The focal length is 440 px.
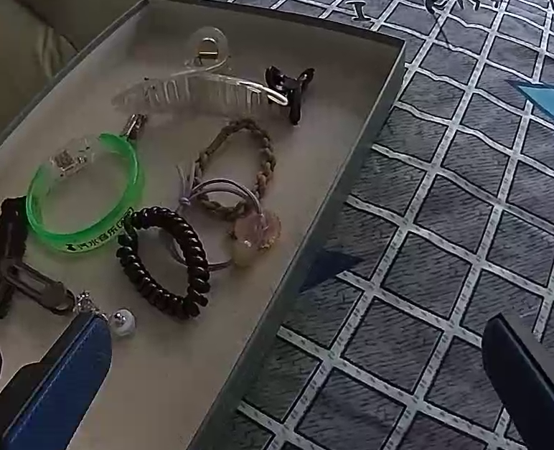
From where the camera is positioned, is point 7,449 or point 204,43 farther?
point 204,43

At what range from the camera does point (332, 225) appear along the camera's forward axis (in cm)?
22.0

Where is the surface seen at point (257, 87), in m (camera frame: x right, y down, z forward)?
(-0.011, -0.077, 0.241)

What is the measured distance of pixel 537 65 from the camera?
0.892 ft

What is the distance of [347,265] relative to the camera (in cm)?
21.3

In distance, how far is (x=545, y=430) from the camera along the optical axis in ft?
0.230

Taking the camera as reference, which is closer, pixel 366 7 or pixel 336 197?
pixel 336 197

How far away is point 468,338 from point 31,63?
21.91 inches

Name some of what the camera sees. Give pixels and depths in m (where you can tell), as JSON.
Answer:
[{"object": "green bangle", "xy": [84, 197]}, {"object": "small black clip", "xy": [289, 87], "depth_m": 0.248}, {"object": "shallow grey tray", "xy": [364, 105]}, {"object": "pearl", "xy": [122, 321], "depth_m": 0.200}, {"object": "black coil tie", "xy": [162, 252]}, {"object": "grey checked cloth", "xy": [487, 277], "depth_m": 0.201}]

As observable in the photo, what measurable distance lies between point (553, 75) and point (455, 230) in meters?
0.166

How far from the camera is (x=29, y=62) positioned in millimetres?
474

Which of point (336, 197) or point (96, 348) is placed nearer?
point (96, 348)

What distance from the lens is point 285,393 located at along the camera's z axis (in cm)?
18.4

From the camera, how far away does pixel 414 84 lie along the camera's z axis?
0.271 metres

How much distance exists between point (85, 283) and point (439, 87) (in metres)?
0.245

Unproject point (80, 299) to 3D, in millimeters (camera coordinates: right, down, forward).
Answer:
(-99, 39, 206)

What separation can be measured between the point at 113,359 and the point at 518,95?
0.959 ft

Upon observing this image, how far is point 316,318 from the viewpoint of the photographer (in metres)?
0.201
